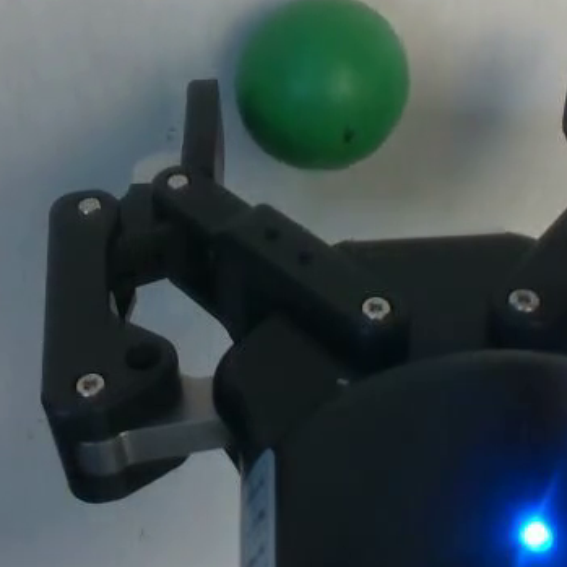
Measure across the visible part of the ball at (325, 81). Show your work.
True size ≈ 4.3 cm
Edges: (236, 81), (410, 81)
Apparent size = 410 − 236 = 174 px
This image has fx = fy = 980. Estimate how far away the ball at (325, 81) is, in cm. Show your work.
Depth = focal length × true size ÷ apparent size = 980 × 4.3 ÷ 174 = 24.2 cm
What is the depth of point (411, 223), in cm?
30.9
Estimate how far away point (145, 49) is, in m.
0.268
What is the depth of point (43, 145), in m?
0.286
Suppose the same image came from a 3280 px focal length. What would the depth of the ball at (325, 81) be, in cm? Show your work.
Depth = focal length × true size ÷ apparent size = 3280 × 4.3 ÷ 174 = 81.1 cm
